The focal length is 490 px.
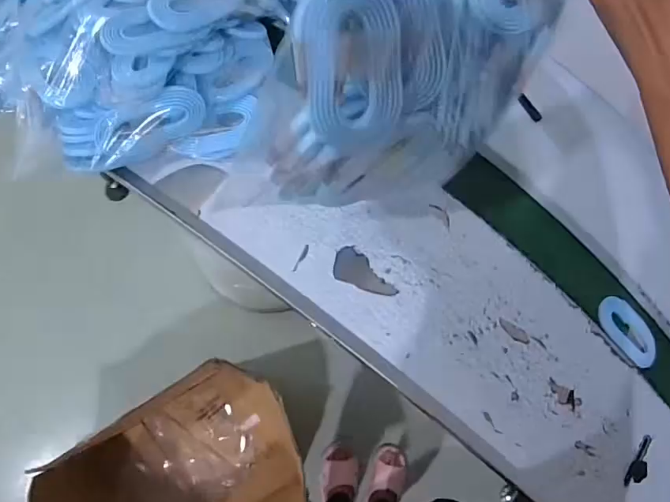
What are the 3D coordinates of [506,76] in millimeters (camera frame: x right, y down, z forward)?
(142, -145, 363)

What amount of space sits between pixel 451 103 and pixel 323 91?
0.102 meters

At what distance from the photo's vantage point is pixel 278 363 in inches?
51.09

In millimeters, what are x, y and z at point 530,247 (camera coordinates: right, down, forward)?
(325, -18, 769)

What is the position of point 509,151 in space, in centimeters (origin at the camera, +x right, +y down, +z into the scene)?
(23.7, -14.1, 62.5)

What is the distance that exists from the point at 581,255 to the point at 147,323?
109.0 centimetres

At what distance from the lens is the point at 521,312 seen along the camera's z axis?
54.5cm

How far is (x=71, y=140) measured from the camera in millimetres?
458

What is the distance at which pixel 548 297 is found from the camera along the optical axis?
1.831 feet

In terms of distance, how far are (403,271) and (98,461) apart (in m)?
1.013

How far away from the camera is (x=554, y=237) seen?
74.6 centimetres

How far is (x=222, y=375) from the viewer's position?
49.35 inches

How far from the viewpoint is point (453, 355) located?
20.22 inches

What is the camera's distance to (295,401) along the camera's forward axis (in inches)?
50.55

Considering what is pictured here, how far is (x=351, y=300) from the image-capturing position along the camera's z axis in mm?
516
